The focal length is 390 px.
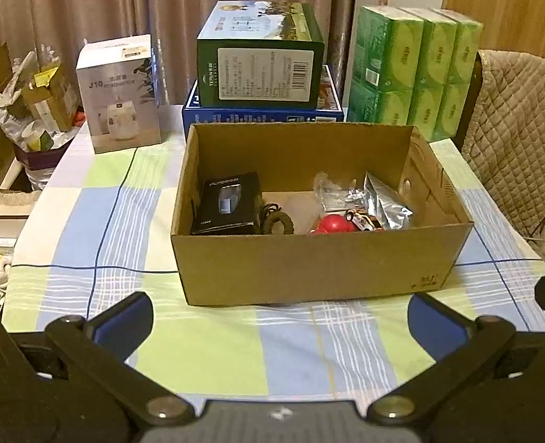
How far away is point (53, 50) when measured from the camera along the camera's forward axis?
142.4 centimetres

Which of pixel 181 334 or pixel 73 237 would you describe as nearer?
pixel 181 334

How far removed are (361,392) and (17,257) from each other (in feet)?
1.651

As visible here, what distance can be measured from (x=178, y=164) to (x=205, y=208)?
0.194 m

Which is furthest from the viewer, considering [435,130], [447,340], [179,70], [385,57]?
[179,70]

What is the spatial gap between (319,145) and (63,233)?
0.407 m

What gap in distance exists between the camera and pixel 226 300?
454 mm

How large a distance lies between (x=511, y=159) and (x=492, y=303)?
21.68 inches

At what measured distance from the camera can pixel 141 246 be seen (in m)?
0.525

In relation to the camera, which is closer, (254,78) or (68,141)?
(254,78)

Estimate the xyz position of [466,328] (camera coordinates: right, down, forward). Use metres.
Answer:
(0.053, 0.030, 0.094)

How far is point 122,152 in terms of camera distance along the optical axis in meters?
0.678

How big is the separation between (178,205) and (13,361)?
0.341 meters

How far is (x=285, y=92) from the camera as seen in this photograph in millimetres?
606

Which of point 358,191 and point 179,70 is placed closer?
point 358,191

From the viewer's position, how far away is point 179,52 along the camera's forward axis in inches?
59.66

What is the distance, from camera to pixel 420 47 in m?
0.576

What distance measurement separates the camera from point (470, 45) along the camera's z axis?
0.612m

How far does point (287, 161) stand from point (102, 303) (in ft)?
1.075

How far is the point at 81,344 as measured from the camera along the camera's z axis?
79 millimetres

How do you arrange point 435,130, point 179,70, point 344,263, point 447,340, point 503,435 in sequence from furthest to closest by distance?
point 179,70
point 435,130
point 344,263
point 447,340
point 503,435

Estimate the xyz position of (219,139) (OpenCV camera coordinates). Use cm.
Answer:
(-7.4, -11.4, 53.1)

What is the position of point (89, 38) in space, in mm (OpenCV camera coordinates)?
(-803, -785, 1420)
